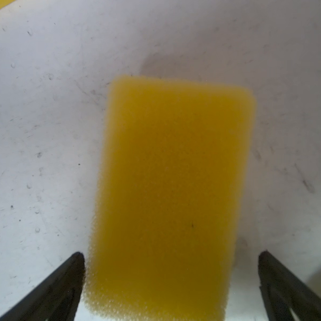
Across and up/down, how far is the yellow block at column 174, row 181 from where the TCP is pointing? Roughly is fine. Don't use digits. Zero centimetres right, then four centimetres up.
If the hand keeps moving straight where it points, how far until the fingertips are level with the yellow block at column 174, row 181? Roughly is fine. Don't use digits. One centimetre.
